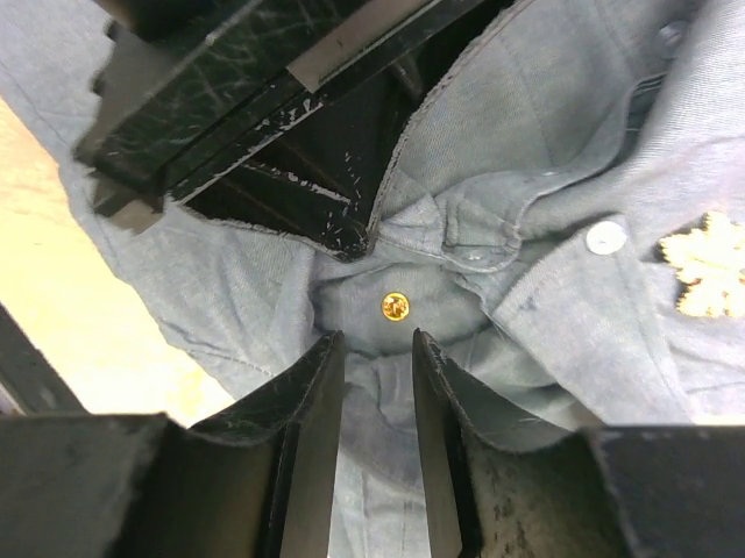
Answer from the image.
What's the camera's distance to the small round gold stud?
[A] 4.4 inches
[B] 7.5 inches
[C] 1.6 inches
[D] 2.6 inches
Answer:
[B] 7.5 inches
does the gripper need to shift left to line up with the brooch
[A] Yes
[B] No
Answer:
[B] No
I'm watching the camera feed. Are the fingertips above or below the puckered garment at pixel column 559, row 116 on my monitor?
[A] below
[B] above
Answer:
[A] below
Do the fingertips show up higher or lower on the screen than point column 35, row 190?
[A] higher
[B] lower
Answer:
[B] lower
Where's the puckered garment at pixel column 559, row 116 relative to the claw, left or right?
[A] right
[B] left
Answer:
[A] right
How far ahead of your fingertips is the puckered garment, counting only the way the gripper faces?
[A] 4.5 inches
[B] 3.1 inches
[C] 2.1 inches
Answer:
[B] 3.1 inches
